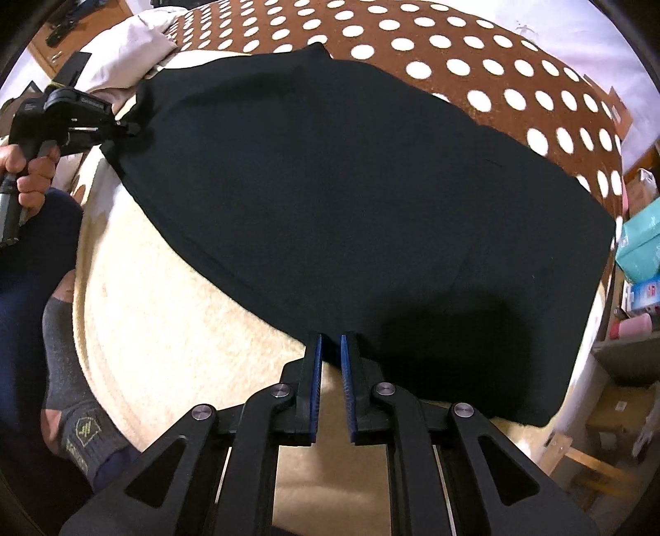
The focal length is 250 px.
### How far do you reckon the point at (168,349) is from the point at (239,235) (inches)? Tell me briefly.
Somewhere around 3.8 inches.

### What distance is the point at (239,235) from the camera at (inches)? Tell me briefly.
It's 6.1 inches away.

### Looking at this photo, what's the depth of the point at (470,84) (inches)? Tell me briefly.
The depth is 6.1 inches.

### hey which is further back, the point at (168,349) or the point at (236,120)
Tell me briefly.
I think the point at (236,120).

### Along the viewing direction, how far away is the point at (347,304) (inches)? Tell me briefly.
The point at (347,304) sits about 5.5 inches away.

